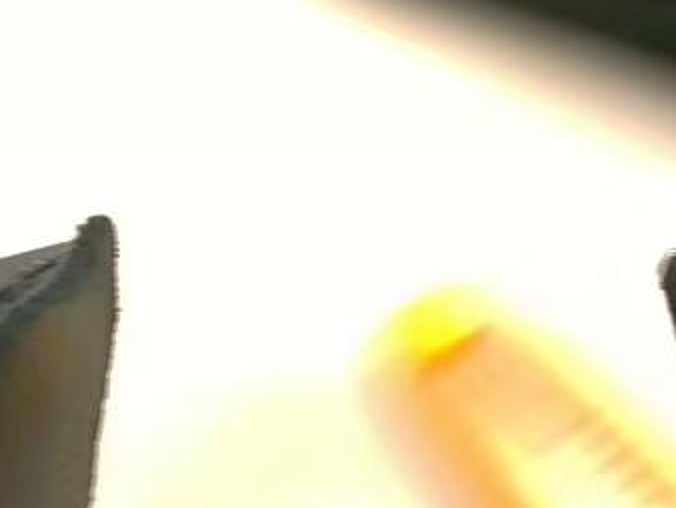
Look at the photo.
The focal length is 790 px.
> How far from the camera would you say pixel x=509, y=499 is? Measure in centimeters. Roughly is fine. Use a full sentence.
From where the picture was taken, pixel x=509, y=499 is about 16cm away.
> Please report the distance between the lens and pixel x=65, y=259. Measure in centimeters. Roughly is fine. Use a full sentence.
Relative to the camera, pixel x=65, y=259 sits at a depth of 8cm.
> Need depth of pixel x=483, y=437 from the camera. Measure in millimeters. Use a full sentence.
Measured from the camera, pixel x=483, y=437 is 169mm away.
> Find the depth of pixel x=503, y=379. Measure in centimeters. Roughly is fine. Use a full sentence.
Relative to the camera, pixel x=503, y=379 sits at a depth of 18cm.
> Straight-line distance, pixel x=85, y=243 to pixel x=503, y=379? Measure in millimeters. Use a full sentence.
A straight line from pixel x=85, y=243 to pixel x=503, y=379 would be 113mm long.
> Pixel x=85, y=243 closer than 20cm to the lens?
yep
